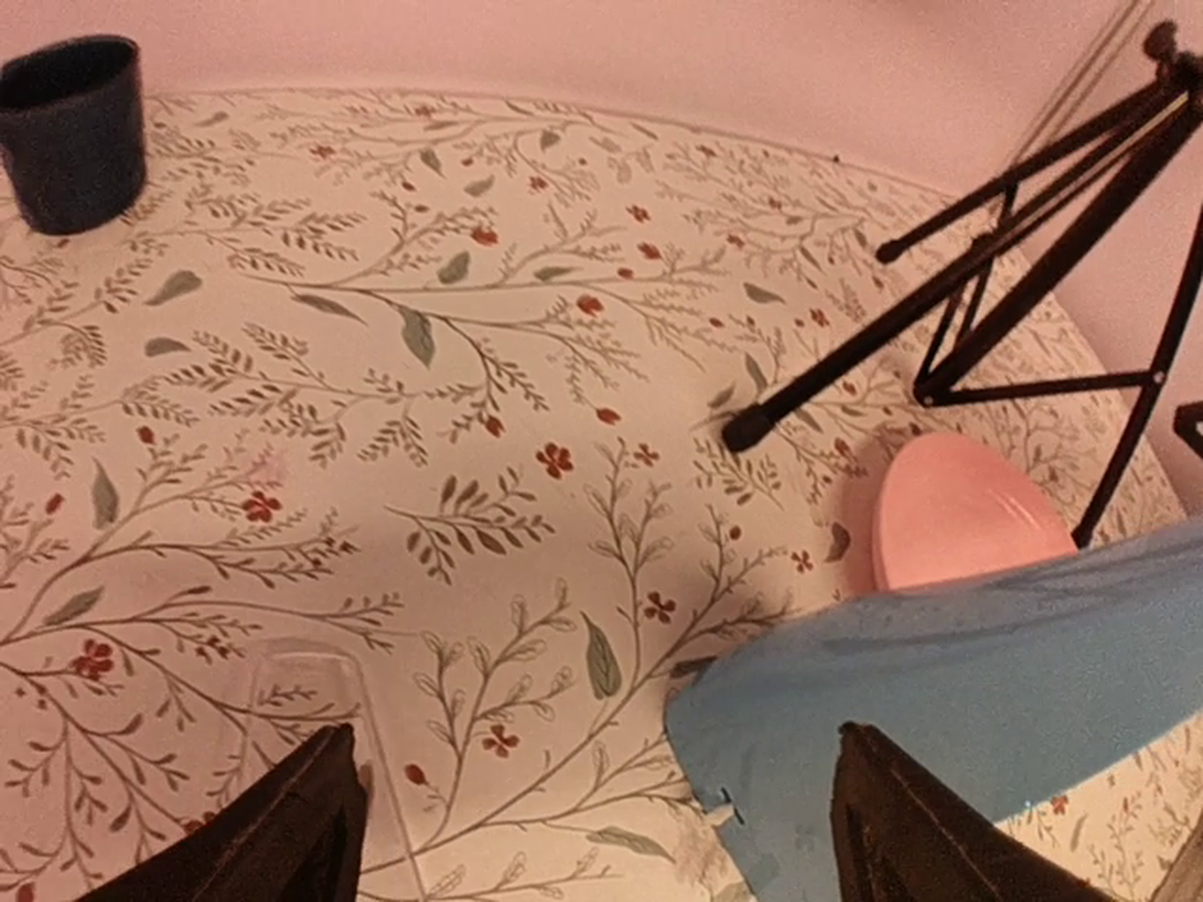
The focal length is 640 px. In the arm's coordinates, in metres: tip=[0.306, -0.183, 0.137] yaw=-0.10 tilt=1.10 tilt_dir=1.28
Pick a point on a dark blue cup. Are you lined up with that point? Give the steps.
Dark blue cup: pixel (72, 141)
Spot straight below the gripper: (471, 801)
Offset right in the image: about -0.245 m
Offset up in the image: about 0.233 m
Image right, in the arm's axes = (cos(yaw), sin(yaw)) = (cos(-0.10), sin(-0.10)) = (0.995, -0.100)
Image up, in the arm's axes = (-sin(yaw), cos(yaw)) = (0.100, 0.995)
Move = offset right * image right + offset up * image up = -0.245 * (0.995, -0.100) + 0.233 * (0.100, 0.995) = (-0.220, 0.256) m
Target = tip + move = (0.306, -0.183) + (-0.220, 0.256) = (0.086, 0.073) m
Distance to move = sqrt((-0.220)^2 + 0.256^2) = 0.338 m
Lined up (within 0.02 m)? 0.338 >= 0.02, so no
